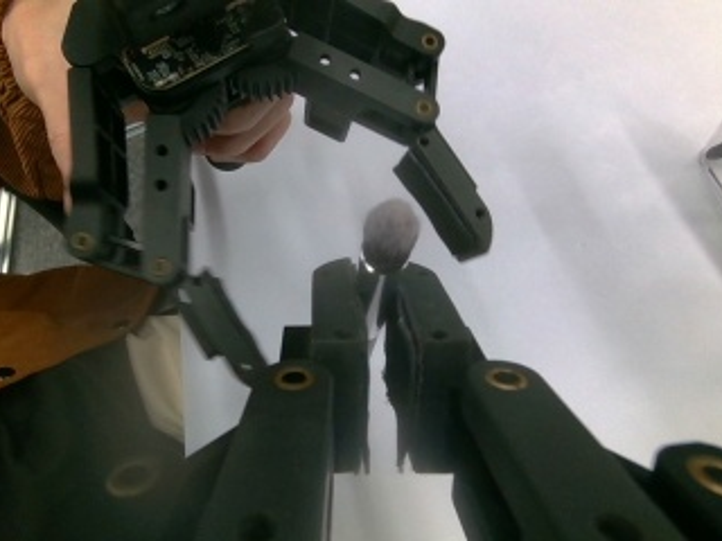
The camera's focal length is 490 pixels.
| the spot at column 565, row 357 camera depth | 0.232 metres |
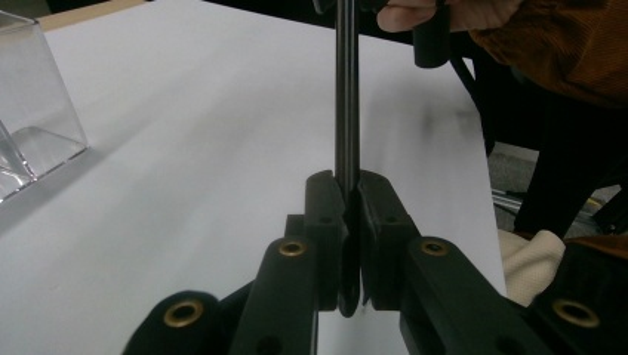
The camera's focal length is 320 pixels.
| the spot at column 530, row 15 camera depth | 0.246 metres |
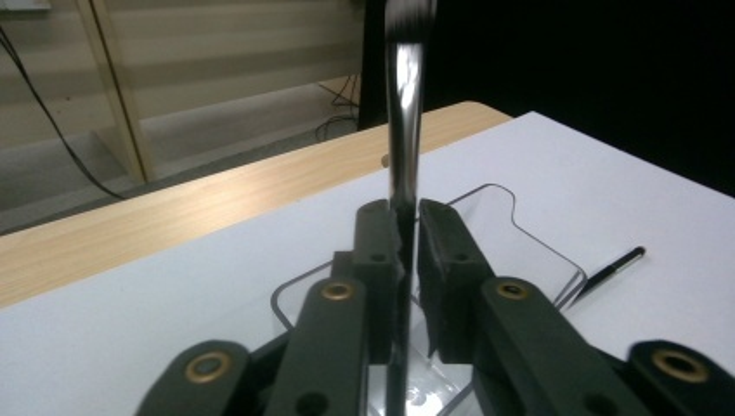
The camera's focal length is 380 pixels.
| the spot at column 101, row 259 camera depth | 0.274 metres |
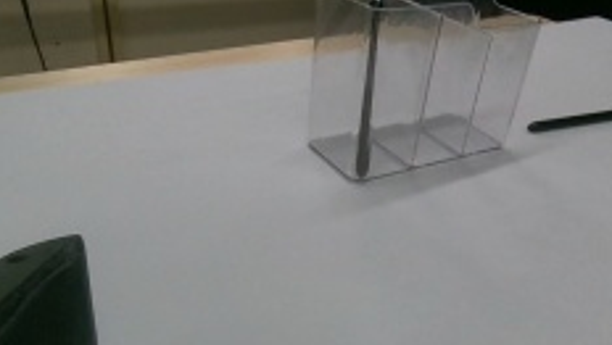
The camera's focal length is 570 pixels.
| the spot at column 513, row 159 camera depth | 0.378 metres |
